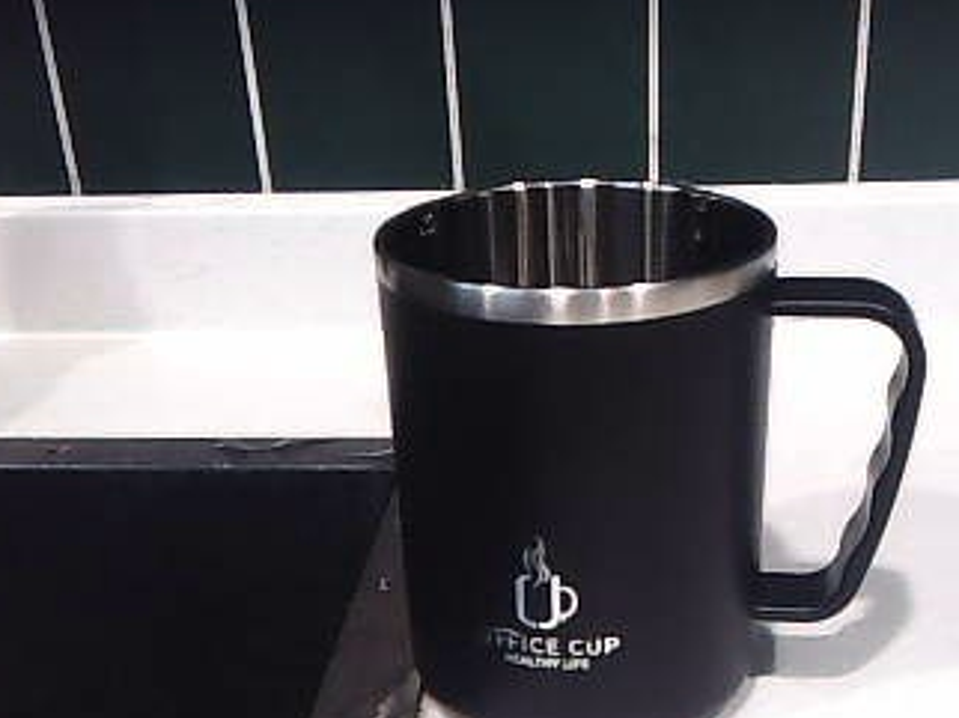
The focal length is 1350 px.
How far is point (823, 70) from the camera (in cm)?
51.0
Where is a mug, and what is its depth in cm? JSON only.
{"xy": [576, 329], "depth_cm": 25.2}
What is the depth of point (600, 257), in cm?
32.6
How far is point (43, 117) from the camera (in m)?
0.54
